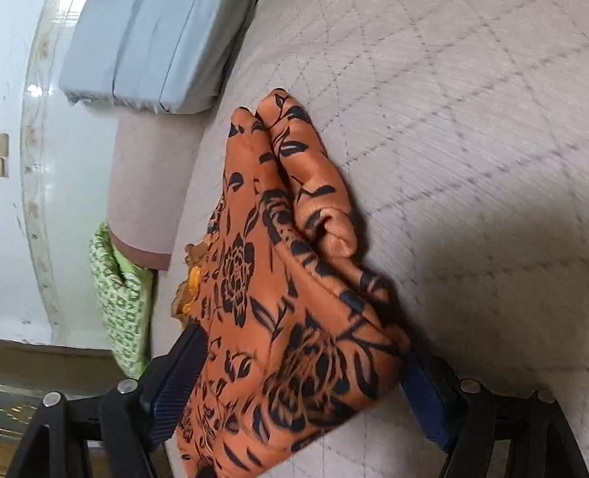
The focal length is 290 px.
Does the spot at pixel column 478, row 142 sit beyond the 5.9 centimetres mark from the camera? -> Yes.
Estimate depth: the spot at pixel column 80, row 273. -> About 106.9 centimetres.
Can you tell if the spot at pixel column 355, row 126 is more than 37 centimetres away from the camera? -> No.
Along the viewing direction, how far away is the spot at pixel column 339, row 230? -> It's about 13.4 centimetres away.
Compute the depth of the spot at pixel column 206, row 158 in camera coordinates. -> Roughly 51.7 centimetres from the viewpoint.
